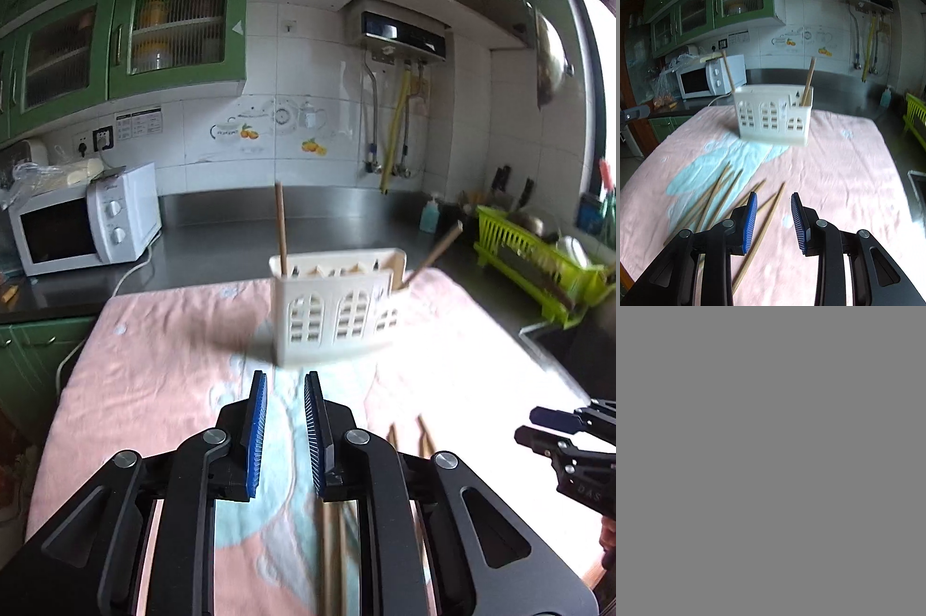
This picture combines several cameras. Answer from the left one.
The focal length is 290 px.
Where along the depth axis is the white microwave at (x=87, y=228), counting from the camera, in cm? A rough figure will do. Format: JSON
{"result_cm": 60}
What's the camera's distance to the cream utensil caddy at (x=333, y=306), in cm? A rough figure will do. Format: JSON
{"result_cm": 36}
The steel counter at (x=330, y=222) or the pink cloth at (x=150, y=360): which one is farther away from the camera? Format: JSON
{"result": "steel counter"}
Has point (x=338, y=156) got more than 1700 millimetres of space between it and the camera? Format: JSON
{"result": false}
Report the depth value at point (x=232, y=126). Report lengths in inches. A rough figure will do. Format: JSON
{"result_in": 34}
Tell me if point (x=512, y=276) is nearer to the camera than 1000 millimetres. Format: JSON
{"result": true}
